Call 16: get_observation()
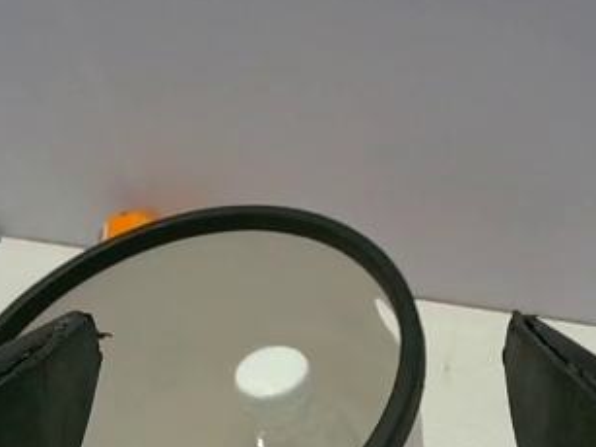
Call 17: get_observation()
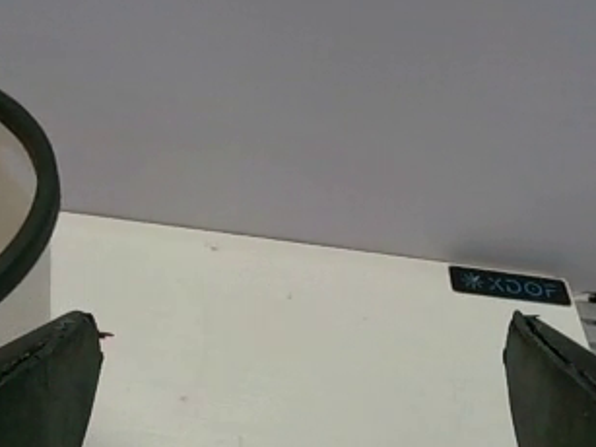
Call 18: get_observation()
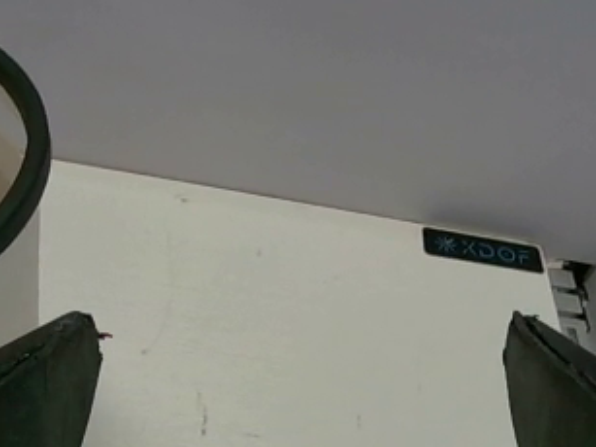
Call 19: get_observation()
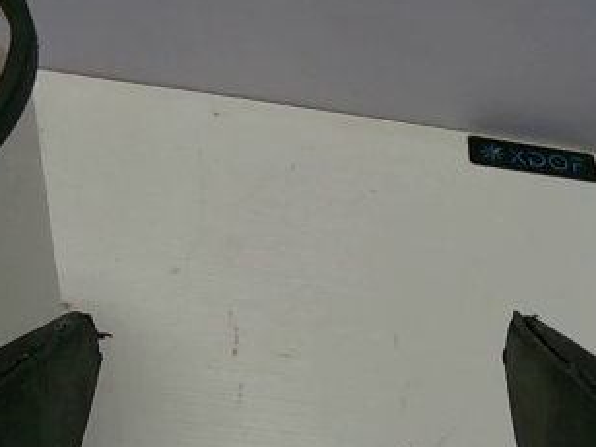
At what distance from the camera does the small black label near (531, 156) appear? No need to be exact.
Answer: about 63 cm
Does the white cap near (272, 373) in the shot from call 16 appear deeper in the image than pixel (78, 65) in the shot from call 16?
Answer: no
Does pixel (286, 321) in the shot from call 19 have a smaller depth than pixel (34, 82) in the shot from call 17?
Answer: yes
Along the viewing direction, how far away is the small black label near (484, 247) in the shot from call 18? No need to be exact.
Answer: about 67 cm
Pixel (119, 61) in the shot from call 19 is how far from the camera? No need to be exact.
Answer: about 62 cm
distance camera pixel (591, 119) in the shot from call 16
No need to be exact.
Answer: about 47 cm
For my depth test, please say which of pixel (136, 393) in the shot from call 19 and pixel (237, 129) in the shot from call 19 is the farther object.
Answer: pixel (237, 129) in the shot from call 19
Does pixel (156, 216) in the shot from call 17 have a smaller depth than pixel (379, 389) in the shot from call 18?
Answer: no
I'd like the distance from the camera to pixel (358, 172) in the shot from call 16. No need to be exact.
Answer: about 58 cm
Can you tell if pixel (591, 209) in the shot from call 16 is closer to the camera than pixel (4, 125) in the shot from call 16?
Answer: yes
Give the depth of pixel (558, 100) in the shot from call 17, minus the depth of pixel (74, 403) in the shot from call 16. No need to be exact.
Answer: 44 cm
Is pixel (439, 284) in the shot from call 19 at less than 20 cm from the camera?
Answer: no
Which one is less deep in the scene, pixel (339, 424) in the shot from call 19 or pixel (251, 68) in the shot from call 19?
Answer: pixel (339, 424) in the shot from call 19
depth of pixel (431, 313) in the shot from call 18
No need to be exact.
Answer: about 61 cm
